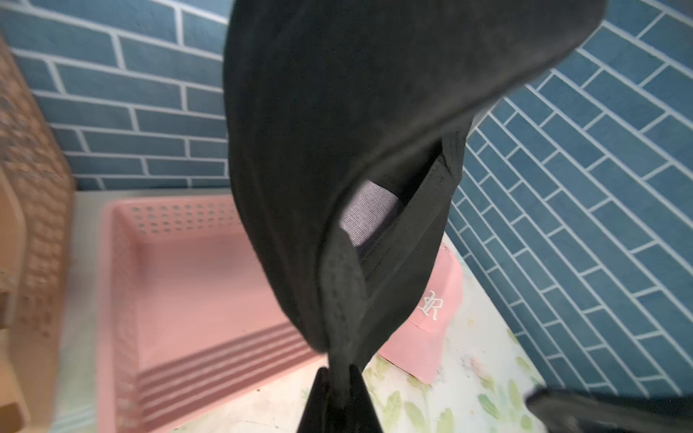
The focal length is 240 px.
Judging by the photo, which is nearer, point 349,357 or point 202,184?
point 349,357

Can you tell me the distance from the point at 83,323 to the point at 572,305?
0.847 m

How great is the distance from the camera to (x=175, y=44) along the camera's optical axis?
0.964ft

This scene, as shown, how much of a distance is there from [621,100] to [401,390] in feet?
2.037

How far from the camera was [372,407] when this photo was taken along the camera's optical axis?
69 millimetres

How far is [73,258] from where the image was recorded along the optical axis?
0.323m

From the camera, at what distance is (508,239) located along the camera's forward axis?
2.013 feet

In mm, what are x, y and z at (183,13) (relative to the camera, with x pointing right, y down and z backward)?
(-175, -232, -274)

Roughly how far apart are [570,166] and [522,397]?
0.456 metres

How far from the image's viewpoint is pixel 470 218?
2.250ft

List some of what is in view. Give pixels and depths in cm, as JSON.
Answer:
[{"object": "pink basket", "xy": [188, 280], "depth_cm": 35.8}, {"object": "pink cap", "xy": [432, 311], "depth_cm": 41.6}]

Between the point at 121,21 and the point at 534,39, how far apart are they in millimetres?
388

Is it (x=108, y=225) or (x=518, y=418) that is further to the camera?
(x=518, y=418)

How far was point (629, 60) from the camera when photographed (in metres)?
0.429

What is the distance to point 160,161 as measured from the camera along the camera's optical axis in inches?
15.98

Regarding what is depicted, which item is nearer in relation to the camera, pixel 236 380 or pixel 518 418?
pixel 236 380

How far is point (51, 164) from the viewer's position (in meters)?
0.311

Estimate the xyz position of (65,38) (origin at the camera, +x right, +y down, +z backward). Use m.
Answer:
(-0.287, -0.193, -0.257)
